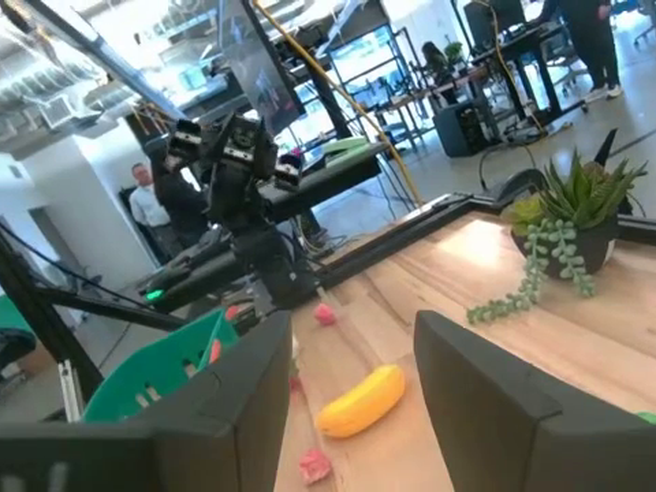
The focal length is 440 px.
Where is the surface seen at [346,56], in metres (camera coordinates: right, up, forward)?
(0.187, 1.944, 4.549)

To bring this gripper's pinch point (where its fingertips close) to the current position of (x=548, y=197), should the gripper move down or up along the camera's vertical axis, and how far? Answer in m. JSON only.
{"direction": "up", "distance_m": 0.068}

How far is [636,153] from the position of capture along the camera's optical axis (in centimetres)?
286.2

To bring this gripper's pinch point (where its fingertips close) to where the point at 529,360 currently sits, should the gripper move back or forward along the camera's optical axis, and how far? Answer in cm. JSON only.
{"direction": "forward", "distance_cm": 27.4}

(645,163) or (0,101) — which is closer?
(645,163)

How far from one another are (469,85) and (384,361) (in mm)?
4273

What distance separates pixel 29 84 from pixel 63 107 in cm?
62.4

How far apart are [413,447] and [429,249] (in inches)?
16.44

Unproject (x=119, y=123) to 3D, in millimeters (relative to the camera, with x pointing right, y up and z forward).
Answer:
(-2343, 1374, 4902)

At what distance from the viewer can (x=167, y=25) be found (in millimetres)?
4041

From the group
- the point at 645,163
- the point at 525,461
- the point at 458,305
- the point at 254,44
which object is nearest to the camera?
the point at 525,461

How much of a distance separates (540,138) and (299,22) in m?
2.62

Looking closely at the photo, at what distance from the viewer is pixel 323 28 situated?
4.33m

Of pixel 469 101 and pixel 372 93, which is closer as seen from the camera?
pixel 469 101

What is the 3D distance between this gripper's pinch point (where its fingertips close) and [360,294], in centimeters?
58.5

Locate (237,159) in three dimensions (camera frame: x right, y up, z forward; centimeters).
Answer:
(-11.8, 11.3, 57.4)

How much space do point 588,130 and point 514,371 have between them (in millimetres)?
4159

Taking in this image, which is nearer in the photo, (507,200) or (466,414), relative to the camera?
(466,414)

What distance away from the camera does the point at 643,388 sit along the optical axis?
307mm

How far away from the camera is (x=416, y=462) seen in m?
0.34

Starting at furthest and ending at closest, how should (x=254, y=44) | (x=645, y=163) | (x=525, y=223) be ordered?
(x=645, y=163) → (x=254, y=44) → (x=525, y=223)

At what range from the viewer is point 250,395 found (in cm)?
6.5

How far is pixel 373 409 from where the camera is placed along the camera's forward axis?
15.32 inches

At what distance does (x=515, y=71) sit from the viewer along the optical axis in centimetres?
392.9

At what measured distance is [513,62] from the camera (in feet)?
12.66

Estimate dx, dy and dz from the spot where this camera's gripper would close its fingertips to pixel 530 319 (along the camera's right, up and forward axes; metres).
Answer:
(0.190, -0.052, 0.325)

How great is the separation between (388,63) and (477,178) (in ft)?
5.44
